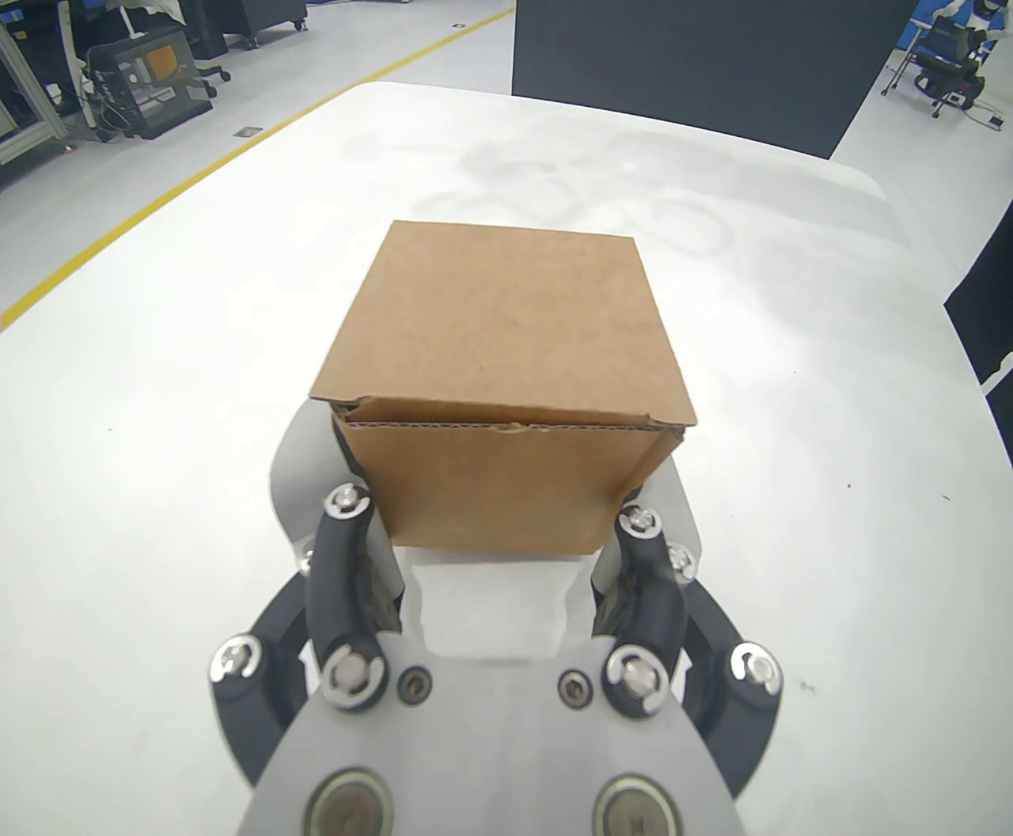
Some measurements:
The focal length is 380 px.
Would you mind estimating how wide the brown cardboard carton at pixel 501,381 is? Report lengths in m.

0.081 metres

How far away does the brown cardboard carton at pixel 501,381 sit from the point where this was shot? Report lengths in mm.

82 millimetres

